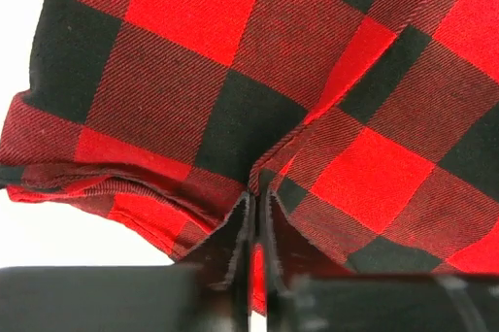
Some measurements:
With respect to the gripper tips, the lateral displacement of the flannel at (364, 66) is 4.0 centimetres to the right.
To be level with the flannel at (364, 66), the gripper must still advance 3.5 centimetres.
